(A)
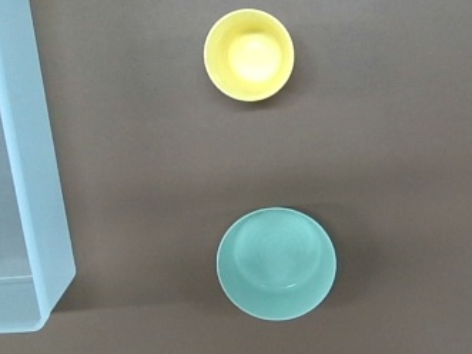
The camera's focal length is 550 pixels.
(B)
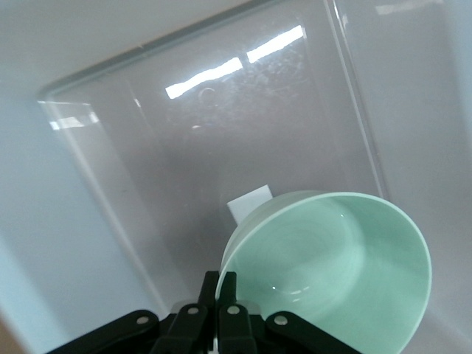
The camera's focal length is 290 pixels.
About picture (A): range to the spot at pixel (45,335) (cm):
64.5
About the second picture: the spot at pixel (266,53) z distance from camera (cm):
20.5
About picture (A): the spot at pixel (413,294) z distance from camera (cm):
59.2
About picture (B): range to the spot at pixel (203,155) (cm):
22.1
